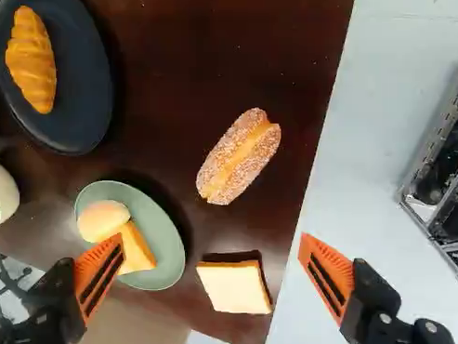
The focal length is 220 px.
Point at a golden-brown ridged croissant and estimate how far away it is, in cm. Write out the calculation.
Pixel: (32, 60)
Edges: (7, 67), (53, 54)
Size in the image = √((53 − 7)² + (67 − 54)²) = 48 px
Physical size ≈ 6.5 cm
Depth = focal length × physical size / size in the image = 220 × 6.5 / 48 = 29.8 cm
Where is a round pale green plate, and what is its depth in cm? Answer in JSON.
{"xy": [172, 246], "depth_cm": 40.7}
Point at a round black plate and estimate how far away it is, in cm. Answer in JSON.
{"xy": [81, 102], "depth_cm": 34.8}
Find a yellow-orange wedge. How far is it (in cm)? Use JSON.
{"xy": [137, 250], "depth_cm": 42.2}
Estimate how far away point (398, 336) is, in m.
0.10
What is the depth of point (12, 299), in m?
2.85
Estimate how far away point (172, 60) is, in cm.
28.1
